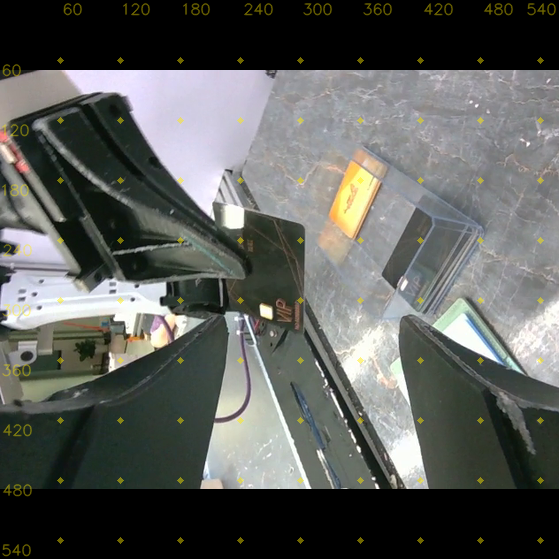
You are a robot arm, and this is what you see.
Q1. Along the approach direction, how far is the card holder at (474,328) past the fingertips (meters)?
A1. 0.076 m

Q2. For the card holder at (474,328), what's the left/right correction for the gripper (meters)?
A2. 0.124 m right

